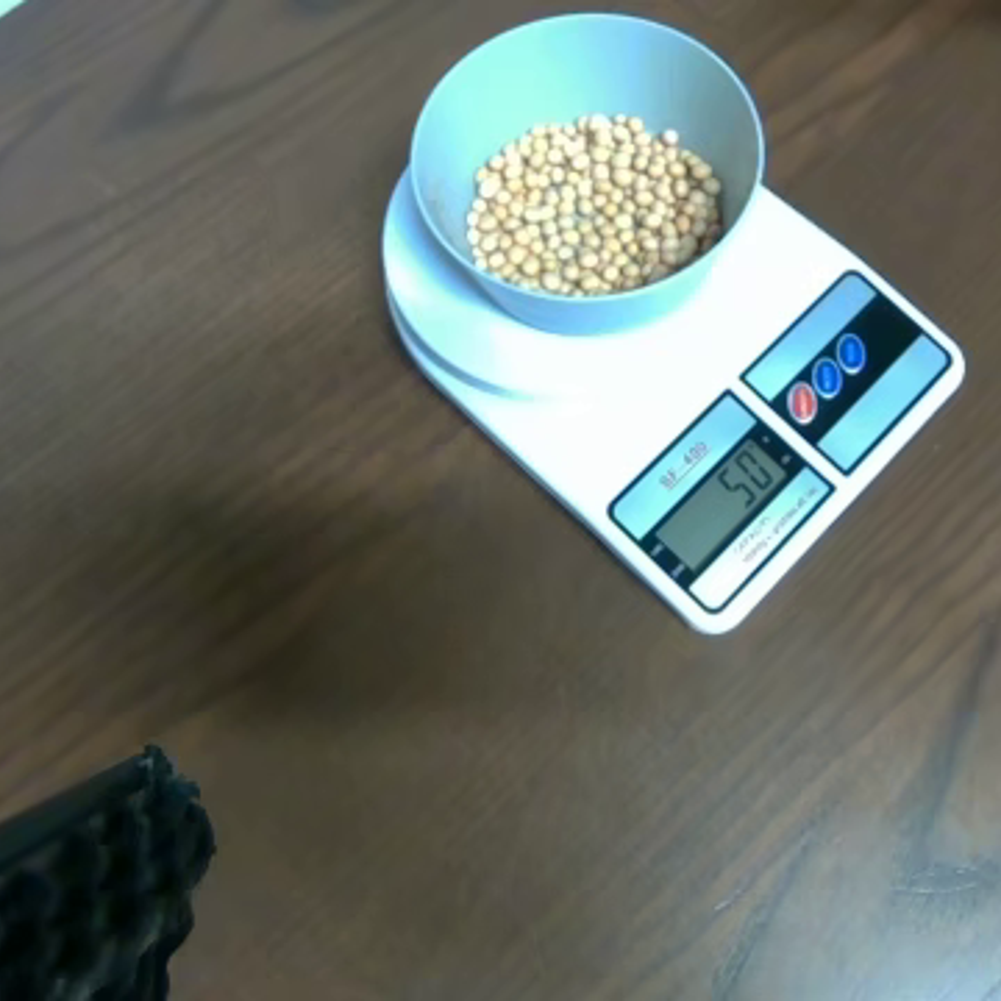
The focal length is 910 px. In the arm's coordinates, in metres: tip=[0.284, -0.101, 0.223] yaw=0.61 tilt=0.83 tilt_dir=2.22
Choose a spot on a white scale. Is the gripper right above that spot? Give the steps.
White scale: at (565, 421)
Where the gripper would land: (647, 842)
Offset right in the picture ≈ -0.030 m
Offset up in the picture ≈ 0.147 m
Picture right, in the arm's axes = (cos(yaw), sin(yaw)) = (cos(0.61), sin(0.61)) = (0.820, 0.573)
Picture up, in the arm's axes = (-sin(yaw), cos(yaw)) = (-0.573, 0.820)
Move = offset right * picture right + offset up * picture up = -0.030 * (0.820, 0.573) + 0.147 * (-0.573, 0.820) = (-0.109, 0.103) m
Target = tip + move = (0.284, -0.101) + (-0.109, 0.103) = (0.175, 0.002) m
Distance to move = sqrt((-0.109)^2 + 0.103^2) = 0.150 m
Lined up (within 0.02 m)? 0.150 >= 0.02, so no
